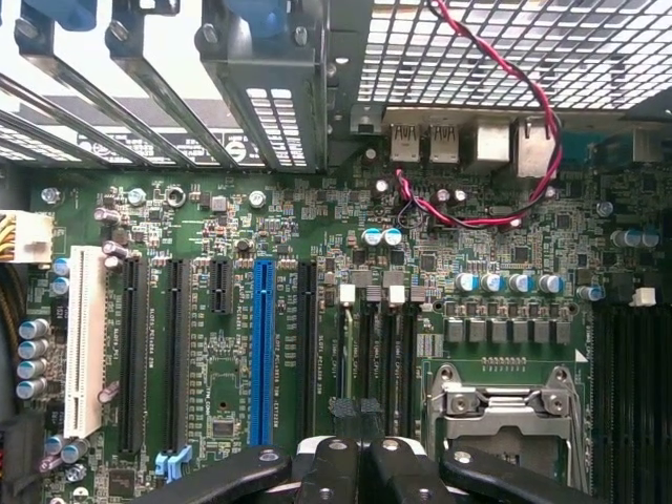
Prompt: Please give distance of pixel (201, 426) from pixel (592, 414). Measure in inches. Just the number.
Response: 7.5

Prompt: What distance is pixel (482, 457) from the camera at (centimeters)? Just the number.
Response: 10.0

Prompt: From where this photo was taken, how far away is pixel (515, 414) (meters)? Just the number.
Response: 0.193

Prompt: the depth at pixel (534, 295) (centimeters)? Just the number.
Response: 20.2

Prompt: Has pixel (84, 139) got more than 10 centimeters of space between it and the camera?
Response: yep

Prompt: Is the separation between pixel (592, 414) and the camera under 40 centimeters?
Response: yep

